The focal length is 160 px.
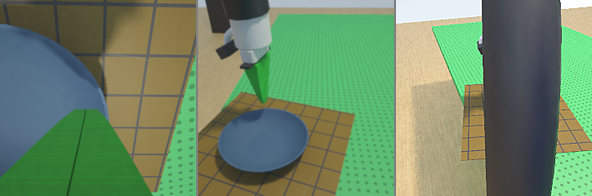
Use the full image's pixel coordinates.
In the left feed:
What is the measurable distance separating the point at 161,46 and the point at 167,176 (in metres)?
0.204

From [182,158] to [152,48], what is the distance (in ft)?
0.569

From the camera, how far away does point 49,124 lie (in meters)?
0.205

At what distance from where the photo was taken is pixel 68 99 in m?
0.189

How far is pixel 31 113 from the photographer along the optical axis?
0.197 meters

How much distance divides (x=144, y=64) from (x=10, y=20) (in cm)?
14.3

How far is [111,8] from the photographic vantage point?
0.153 meters

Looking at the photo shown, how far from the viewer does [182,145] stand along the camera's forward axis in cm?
23.1

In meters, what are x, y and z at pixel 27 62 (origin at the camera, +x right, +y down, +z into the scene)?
(-0.073, -0.037, 0.167)

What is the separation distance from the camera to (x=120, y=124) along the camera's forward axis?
21.2 cm

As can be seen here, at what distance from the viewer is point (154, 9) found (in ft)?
0.506

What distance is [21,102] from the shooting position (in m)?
0.190

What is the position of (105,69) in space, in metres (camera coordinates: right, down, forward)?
(0.008, -0.031, 0.179)

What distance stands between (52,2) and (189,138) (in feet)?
0.770
